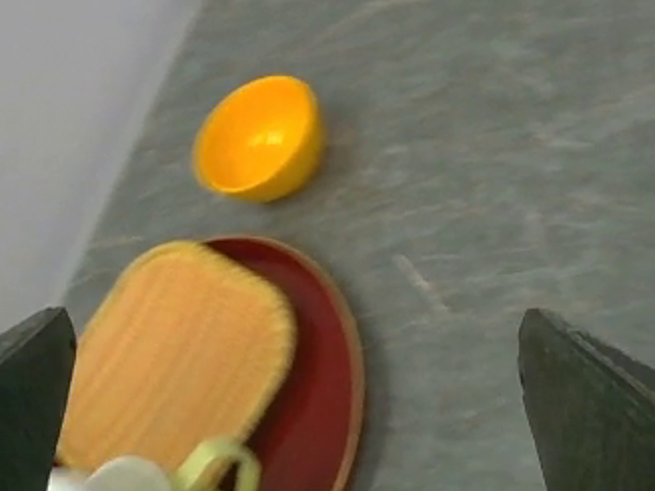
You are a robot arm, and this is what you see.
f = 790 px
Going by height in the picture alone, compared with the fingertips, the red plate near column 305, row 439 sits lower.
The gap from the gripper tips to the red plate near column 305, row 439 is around 405 millimetres.
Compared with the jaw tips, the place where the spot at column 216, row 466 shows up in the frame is lower.
